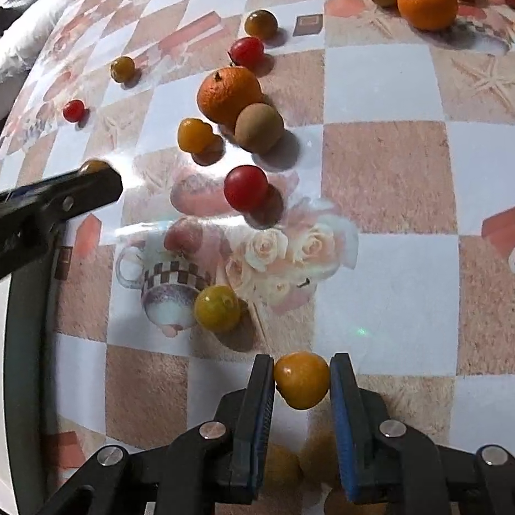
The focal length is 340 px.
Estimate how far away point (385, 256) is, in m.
0.15
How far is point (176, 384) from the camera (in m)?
0.17
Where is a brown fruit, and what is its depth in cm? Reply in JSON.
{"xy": [260, 123], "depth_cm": 15.8}
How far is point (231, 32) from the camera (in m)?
0.21
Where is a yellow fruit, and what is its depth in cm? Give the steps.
Pixel: (300, 372)
Edges: (295, 352), (311, 407)
Apparent size = sqrt((311 - 295)**2 + (407 - 352)**2) = 57 px
Physical size ~ 2.0 cm
Depth = focal length * physical size / apparent size = 340 * 2.0 / 57 = 11.9 cm
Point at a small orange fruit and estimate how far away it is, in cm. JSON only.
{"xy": [429, 4], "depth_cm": 14.1}
